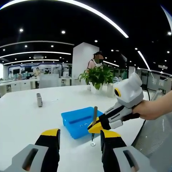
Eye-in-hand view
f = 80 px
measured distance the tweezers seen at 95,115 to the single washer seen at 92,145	0.11 m
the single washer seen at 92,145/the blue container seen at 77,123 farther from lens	the blue container
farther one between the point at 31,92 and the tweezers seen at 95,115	the point at 31,92
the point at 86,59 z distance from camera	3.16 m
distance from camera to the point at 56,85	1.66 m
